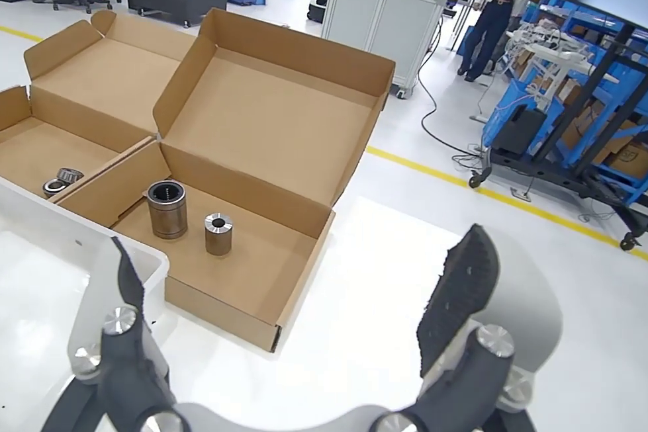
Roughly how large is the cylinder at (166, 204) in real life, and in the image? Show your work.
Actual size ≈ 8.2 cm
Edge pixels: (165, 181), (169, 239)
Size in the image = sqrt((169 - 165)^2 + (239 - 181)^2) = 58 px
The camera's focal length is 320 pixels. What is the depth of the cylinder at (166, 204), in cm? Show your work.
Depth = focal length * actual size / size in the image = 320 * 8.2 / 58 = 45.2 cm
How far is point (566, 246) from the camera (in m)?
1.61
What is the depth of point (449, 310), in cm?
9.3
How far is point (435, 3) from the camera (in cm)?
237.0
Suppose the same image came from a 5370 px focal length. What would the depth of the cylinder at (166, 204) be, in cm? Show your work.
Depth = focal length * actual size / size in the image = 5370 * 8.2 / 58 = 759.2 cm
